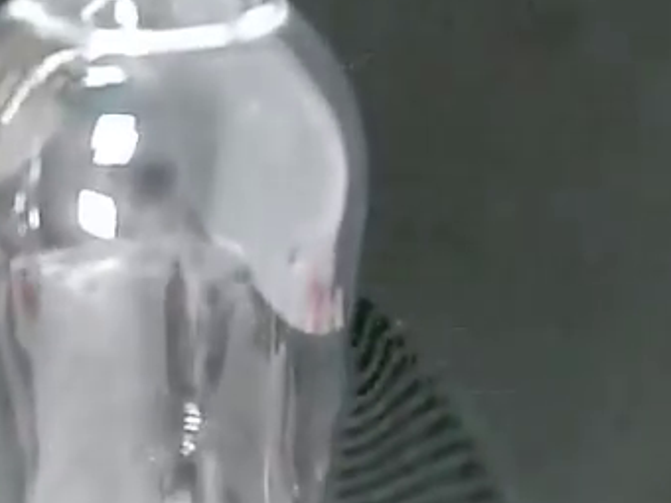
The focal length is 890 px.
I need the depth offset of the surface at (670, 283) relative to the surface at (421, 30), please. Report lengths in centimeters.
3.1
Estimate the distance from the camera to the surface at (435, 318). Report lengths in centimeters.
20.9
how far the surface at (591, 30) from the surface at (427, 178)
Report lengths in centimeters.
5.0
